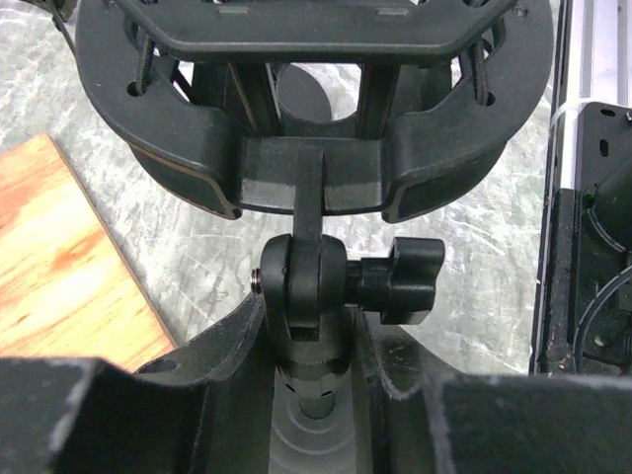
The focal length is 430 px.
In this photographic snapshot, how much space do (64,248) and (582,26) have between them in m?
0.456

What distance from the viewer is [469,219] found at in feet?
0.961

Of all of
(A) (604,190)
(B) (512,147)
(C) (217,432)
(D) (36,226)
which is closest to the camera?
(C) (217,432)

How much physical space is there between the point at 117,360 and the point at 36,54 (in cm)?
29.6

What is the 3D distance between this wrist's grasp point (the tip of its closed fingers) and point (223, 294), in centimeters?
14.4

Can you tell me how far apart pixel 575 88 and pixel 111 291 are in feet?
1.249

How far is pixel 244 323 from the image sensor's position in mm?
102

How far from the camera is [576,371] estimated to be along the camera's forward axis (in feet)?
0.776

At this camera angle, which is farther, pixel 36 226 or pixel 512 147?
pixel 512 147

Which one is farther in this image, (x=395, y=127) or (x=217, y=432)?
(x=395, y=127)

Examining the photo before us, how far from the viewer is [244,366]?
80 mm

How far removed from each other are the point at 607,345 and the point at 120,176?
345 mm

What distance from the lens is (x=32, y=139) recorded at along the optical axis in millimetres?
324

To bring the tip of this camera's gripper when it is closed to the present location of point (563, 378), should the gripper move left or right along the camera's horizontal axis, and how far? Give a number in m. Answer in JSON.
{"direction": "right", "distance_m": 0.019}

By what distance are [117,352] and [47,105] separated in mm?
227

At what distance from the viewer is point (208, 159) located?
81mm

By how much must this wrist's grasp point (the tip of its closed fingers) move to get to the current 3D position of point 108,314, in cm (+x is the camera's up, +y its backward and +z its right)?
(-2.9, -11.4, -12.7)

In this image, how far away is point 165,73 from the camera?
0.281 ft

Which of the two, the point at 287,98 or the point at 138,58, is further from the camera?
the point at 287,98

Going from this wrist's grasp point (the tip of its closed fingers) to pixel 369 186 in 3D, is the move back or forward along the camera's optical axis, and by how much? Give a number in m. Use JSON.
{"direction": "back", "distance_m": 0.059}

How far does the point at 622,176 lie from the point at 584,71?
150 millimetres

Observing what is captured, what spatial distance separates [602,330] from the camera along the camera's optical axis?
0.245m

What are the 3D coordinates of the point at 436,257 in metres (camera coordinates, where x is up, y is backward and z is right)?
(-0.004, -0.084, 0.024)

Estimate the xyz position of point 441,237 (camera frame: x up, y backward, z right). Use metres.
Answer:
(0.000, -0.288, 0.086)

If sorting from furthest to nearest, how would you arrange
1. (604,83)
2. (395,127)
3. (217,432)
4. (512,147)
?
(604,83)
(512,147)
(395,127)
(217,432)

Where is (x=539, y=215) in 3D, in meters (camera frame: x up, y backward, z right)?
(0.015, -0.291, 0.157)

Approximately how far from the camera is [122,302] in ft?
0.874
